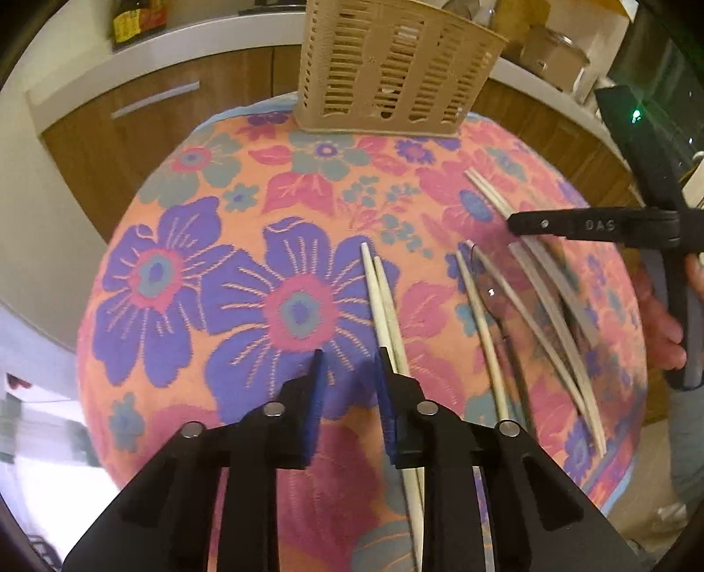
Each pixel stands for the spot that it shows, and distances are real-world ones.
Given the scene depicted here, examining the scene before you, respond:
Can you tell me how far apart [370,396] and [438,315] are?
0.062m

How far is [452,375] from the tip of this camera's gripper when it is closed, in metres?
0.058

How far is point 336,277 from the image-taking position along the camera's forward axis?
15.2 centimetres

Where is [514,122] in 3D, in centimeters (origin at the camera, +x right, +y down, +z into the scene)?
(39.1, -40.9, 46.9)

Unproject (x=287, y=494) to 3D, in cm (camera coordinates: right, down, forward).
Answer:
(-3.0, 9.4, 9.7)

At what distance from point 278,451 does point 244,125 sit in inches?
10.37

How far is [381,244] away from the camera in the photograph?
169mm

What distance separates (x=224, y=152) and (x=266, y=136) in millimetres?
42

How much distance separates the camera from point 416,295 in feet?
0.513

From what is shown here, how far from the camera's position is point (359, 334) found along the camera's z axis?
14.0 centimetres

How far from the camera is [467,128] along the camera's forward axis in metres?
0.290

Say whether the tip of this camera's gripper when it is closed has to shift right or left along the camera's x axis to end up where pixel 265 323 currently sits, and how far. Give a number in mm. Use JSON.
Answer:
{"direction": "left", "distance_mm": 44}

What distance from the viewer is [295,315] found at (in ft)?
0.453

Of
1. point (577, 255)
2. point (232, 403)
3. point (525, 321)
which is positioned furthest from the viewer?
point (577, 255)

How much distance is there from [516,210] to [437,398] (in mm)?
200

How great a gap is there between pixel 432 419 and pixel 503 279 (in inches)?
5.55

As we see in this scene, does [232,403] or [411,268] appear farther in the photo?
[411,268]

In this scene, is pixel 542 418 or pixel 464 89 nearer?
pixel 542 418

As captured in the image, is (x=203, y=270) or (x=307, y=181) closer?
(x=203, y=270)

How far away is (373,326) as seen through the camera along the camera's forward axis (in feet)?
0.469

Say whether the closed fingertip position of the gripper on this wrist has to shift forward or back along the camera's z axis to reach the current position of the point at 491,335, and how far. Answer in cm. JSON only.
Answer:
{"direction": "forward", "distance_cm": 2.3}

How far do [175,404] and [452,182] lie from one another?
261 mm

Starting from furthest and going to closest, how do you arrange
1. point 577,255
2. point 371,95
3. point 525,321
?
point 577,255
point 371,95
point 525,321

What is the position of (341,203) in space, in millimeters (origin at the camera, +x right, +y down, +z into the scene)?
(-7, -61, 179)

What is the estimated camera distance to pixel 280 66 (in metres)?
0.273

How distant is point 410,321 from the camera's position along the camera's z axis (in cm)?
14.8

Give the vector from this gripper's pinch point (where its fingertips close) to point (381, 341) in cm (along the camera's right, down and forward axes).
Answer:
(1.5, -0.9, 0.6)
